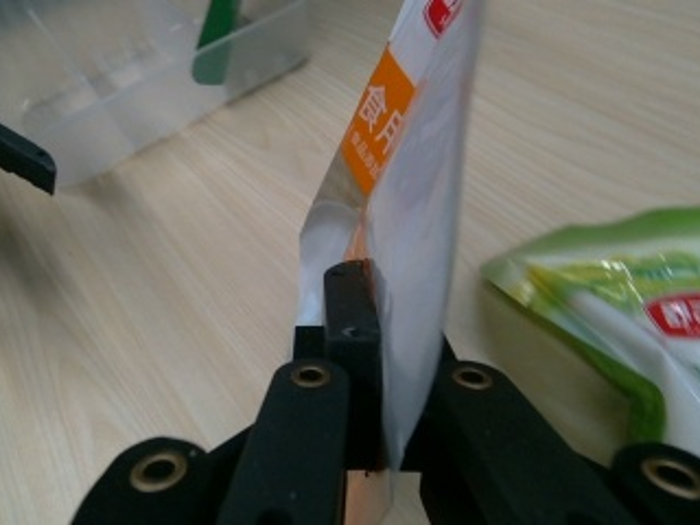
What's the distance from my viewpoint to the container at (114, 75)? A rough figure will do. Roughly 38 cm
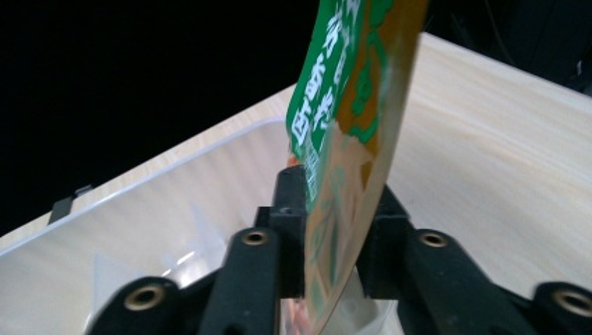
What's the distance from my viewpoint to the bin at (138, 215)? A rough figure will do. Roughly 22 cm
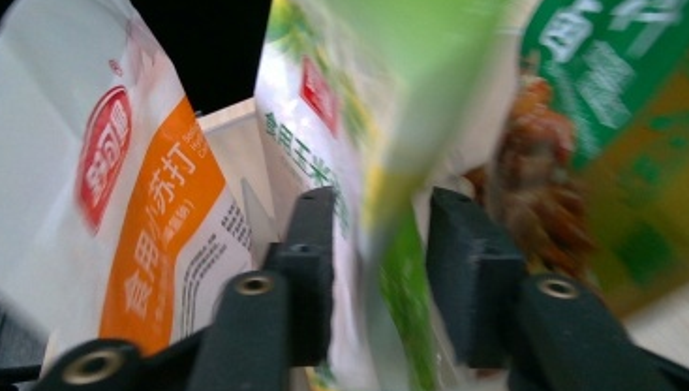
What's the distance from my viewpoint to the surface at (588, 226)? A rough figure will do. Roughly 12 cm
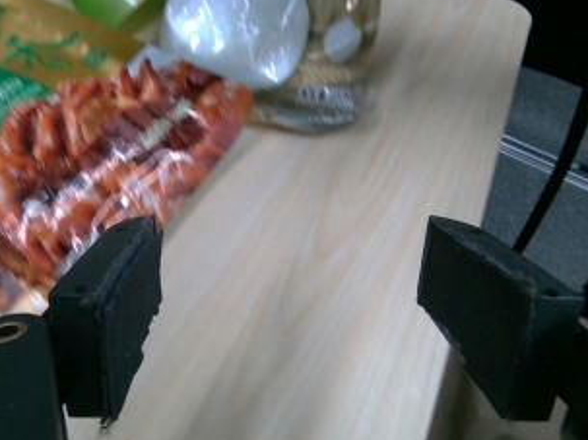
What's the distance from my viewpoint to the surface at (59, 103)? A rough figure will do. Roughly 21 cm
